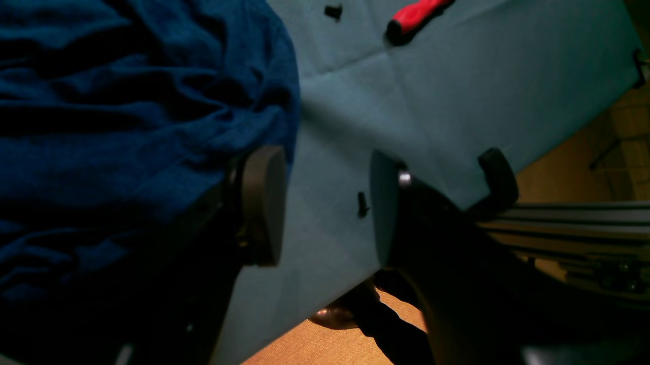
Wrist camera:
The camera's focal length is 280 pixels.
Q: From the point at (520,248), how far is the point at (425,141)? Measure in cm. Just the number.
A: 20
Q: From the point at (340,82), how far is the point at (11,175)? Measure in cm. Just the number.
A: 22
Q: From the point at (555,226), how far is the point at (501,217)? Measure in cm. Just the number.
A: 5
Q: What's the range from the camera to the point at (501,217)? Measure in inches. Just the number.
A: 13
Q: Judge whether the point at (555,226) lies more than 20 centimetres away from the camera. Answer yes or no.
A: Yes.
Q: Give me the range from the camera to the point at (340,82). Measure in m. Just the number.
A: 0.23
